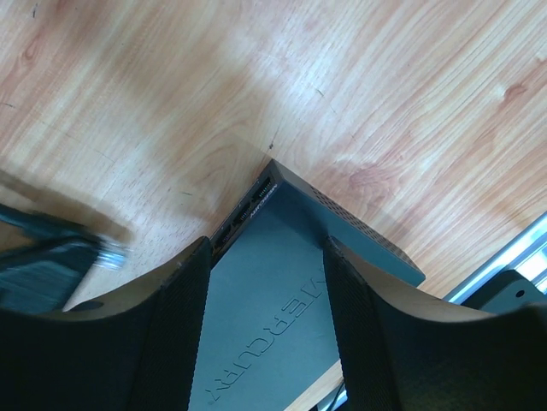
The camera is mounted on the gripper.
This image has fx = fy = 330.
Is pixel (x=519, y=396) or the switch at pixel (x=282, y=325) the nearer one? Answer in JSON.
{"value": "pixel (x=519, y=396)"}
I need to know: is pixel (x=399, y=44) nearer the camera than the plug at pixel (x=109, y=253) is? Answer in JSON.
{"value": true}
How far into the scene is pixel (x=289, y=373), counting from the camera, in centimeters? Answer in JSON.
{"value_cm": 19.0}
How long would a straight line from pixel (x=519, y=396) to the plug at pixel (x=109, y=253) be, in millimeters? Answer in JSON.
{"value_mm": 162}
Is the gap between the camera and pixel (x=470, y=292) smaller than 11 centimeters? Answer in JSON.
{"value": false}
